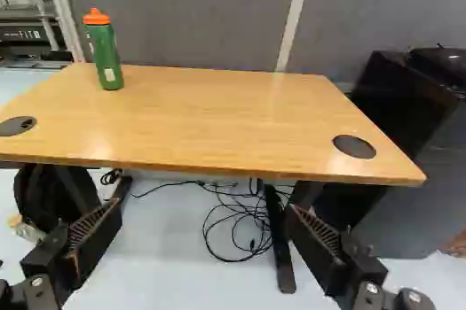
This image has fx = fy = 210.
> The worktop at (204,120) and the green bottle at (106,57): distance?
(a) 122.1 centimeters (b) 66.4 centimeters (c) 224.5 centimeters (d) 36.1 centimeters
(d)
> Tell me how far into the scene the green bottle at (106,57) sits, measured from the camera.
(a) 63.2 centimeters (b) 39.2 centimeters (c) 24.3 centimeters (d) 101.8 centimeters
(a)
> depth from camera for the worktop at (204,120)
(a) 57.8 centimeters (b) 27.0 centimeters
(a)
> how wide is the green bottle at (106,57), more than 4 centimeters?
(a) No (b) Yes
(b)
